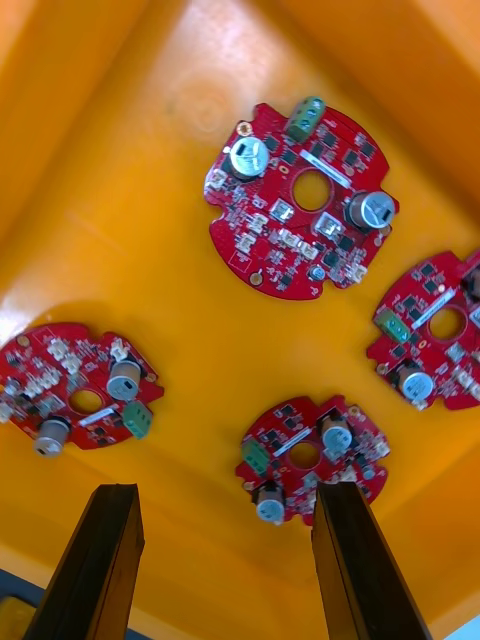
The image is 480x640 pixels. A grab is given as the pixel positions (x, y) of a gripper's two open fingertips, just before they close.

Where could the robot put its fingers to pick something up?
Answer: [[387, 408], [430, 351]]

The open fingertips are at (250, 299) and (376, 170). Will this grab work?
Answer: Yes

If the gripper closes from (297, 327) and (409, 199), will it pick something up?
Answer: No

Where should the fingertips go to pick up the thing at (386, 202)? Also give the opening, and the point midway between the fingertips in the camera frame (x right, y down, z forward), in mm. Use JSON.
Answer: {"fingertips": [[229, 281], [380, 173]], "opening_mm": 90, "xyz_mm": [36, -40, 196]}

